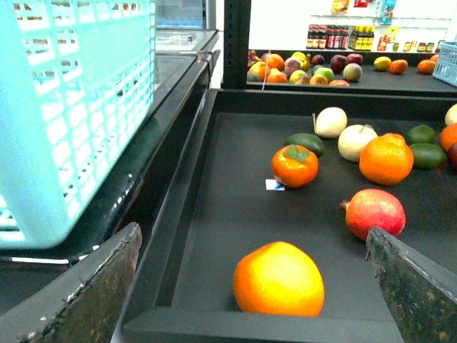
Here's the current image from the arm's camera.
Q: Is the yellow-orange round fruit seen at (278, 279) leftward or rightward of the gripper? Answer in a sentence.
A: Relative to my fingers, the yellow-orange round fruit seen at (278, 279) is on my right.
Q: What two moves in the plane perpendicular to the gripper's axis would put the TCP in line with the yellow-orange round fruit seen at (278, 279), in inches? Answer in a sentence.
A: Aligning the claw with the yellow-orange round fruit seen at (278, 279) in the tool frame takes 2in to the right and 6in down.
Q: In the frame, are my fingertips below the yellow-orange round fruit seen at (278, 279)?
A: No.
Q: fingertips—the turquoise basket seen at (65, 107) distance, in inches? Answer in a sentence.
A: The Euclidean distance from the gripper fingertips to the turquoise basket seen at (65, 107) is 6in.
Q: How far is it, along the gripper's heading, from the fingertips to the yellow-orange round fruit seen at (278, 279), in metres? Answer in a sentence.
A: In the gripper's forward direction, the gap from the tips to the yellow-orange round fruit seen at (278, 279) measures 0.12m.
